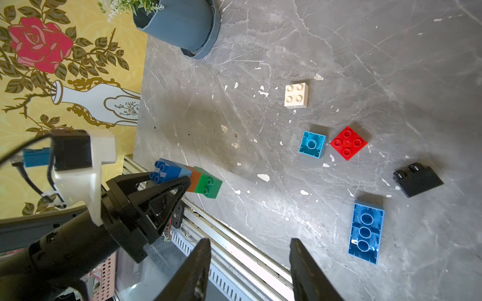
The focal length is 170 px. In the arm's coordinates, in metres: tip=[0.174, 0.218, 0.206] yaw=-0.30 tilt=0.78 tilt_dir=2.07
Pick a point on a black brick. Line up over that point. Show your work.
Black brick: pixel (417, 179)
Going straight down, the gripper lands at: (323, 193)
Error right in the image ~ 0.099 m
Error up in the image ~ 0.029 m
Image right, in the arm's axes = (cos(yaw), sin(yaw)) = (cos(-0.30), sin(-0.30)) = (0.955, -0.296)
Image up, in the arm's axes = (-sin(yaw), cos(yaw)) = (0.296, 0.955)
Move = error right * image right + error up * image up = 0.099 * (0.955, -0.296) + 0.029 * (0.296, 0.955) = (0.103, -0.002) m
New position = tip + move = (0.174, 0.218) + (0.103, -0.002) = (0.277, 0.216) m
Length of the move = sqrt(0.103**2 + (-0.002)**2) = 0.103 m
Lined up before the move (within 0.02 m)? 0.103 >= 0.02, so no
